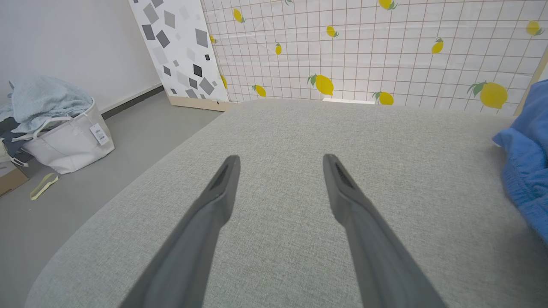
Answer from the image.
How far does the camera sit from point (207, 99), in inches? The z-distance from the camera to point (207, 99) is 53.1 inches.
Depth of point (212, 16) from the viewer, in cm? The camera is separated from point (212, 16) by 99.3 centimeters.
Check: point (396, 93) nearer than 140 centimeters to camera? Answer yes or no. Yes.
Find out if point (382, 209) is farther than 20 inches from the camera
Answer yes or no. No.
